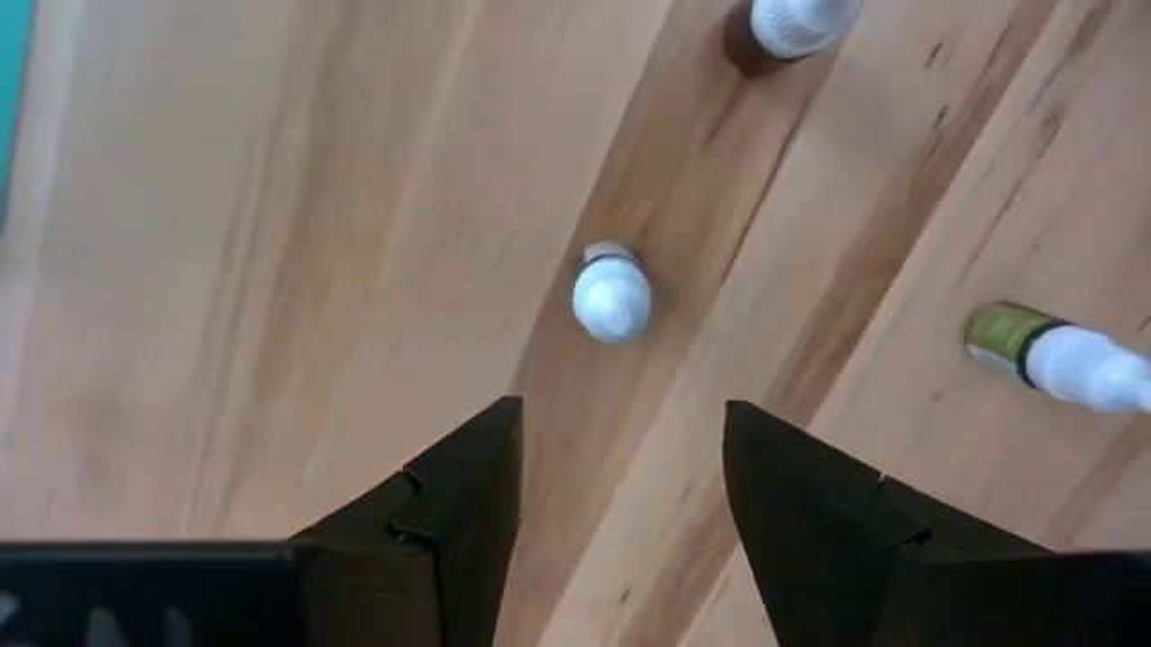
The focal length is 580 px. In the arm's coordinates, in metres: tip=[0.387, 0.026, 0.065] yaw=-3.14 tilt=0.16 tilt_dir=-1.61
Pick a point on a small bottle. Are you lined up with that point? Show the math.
Small bottle: at (1065, 358)
Where the gripper would land: (613, 353)
Gap right in the picture ≈ 0.105 m
Gap up in the picture ≈ 0.007 m
Picture right, in the arm's axes = (cos(yaw), sin(yaw)) = (cos(-3.14), sin(-3.14)) = (-1.000, -0.002)
Picture up, in the arm's axes = (-sin(yaw), cos(yaw)) = (0.002, -1.000)
Move = gap right * picture right + gap up * picture up = 0.105 * (-1.000, -0.002) + 0.007 * (0.002, -1.000) = (-0.105, -0.007) m
Target = tip + move = (0.387, 0.026) + (-0.105, -0.007) = (0.282, 0.019) m
Distance to move = sqrt((-0.105)^2 + (-0.007)^2) = 0.105 m
Lined up (within 0.02 m)? 0.105 >= 0.02, so no
